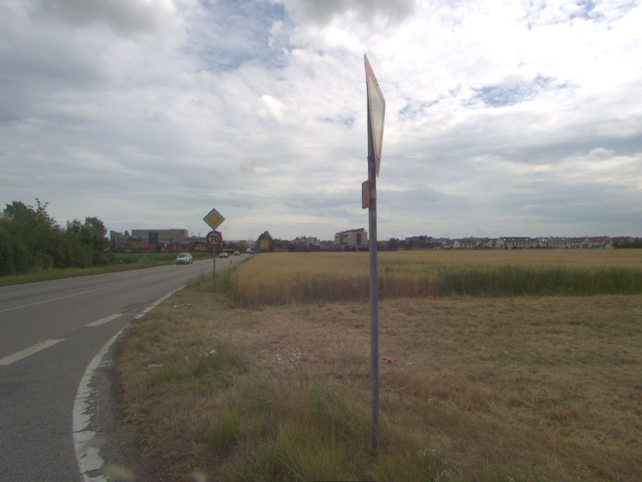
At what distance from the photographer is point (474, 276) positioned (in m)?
14.1

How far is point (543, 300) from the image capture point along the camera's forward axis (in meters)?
12.1

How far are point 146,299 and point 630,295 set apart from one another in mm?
17106

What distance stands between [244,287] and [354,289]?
381 centimetres

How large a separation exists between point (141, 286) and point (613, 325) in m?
17.9

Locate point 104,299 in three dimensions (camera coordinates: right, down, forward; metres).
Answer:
(-7.28, 1.88, 13.65)

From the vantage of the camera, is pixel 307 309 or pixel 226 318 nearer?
pixel 226 318

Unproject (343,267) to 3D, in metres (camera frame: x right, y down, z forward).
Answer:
(1.12, 1.22, 19.14)

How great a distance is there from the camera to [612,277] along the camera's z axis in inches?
590

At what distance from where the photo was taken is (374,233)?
3010 mm

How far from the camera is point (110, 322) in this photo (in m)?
8.77

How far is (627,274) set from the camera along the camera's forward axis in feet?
49.0

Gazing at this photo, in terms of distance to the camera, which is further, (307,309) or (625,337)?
(307,309)

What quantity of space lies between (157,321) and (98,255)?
51.6 meters

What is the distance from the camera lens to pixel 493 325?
822 centimetres

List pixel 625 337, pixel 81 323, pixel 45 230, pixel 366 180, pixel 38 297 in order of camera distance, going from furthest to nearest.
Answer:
pixel 45 230 → pixel 38 297 → pixel 81 323 → pixel 625 337 → pixel 366 180

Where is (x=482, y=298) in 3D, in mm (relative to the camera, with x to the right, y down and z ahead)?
(5346, 1828, 12737)

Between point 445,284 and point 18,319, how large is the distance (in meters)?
12.4

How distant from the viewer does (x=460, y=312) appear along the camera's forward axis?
9957 millimetres

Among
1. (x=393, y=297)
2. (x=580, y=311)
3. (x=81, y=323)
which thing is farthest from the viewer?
(x=393, y=297)

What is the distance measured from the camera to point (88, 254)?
4894 centimetres

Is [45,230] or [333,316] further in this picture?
[45,230]

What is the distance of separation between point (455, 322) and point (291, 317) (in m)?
3.68
